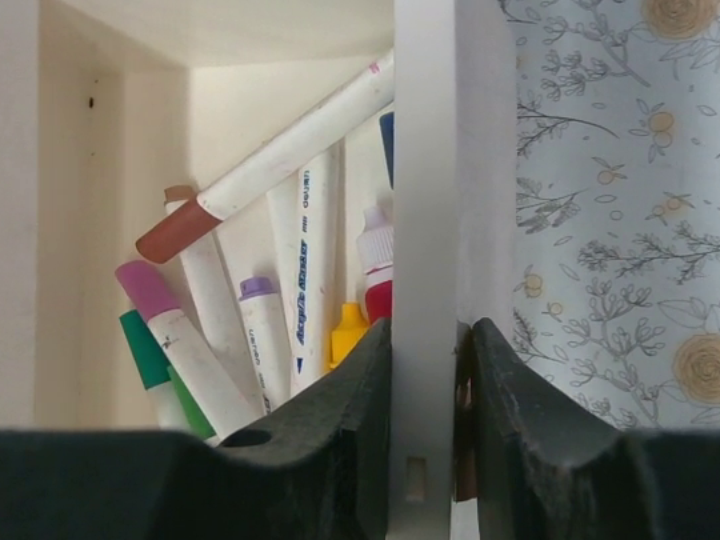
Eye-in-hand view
### At what distance from the camera does the point at column 638, row 186 appear?
30.7 centimetres.

### Farther one, the point at column 700, row 39 or the point at column 50, row 146?
The point at column 700, row 39.

### Please tell me the depth of the point at column 270, row 440 as seen from the camera.
7.5 centimetres.

### Please compare the point at column 482, row 180 and the point at column 342, row 404 and say which is nearer to the camera.
The point at column 342, row 404.

